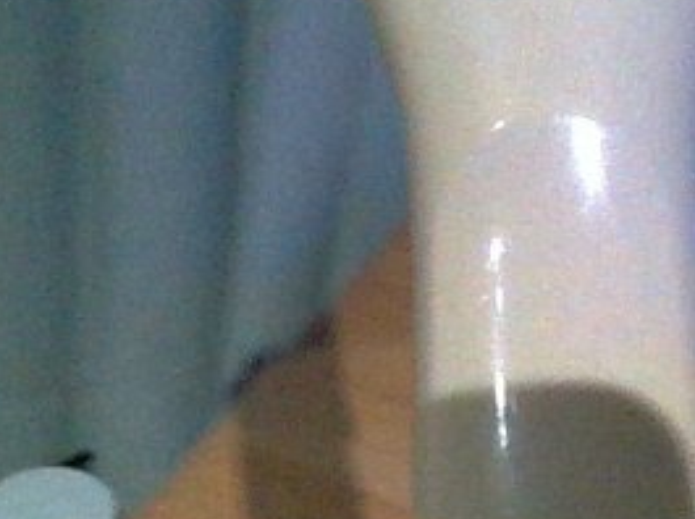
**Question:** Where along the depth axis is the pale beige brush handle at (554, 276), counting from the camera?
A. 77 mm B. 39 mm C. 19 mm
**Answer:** A

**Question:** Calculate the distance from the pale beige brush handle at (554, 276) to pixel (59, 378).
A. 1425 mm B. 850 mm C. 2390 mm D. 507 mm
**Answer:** B

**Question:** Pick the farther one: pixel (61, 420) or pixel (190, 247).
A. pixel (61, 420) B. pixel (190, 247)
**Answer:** A

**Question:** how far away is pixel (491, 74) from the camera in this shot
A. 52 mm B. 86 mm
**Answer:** B

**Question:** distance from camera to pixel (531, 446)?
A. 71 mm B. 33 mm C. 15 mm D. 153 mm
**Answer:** A

